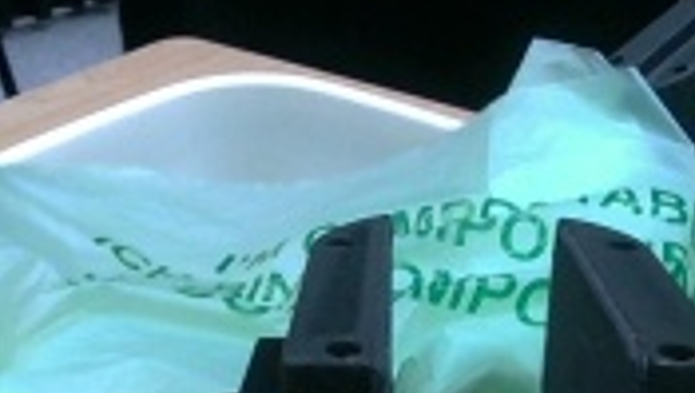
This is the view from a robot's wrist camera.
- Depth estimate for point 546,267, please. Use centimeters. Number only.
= 13.4
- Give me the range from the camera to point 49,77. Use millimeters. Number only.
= 2199
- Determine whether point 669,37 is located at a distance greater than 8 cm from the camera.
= Yes
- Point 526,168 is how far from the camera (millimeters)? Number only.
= 161
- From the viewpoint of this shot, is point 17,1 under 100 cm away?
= No
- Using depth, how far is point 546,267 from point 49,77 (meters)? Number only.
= 2.223
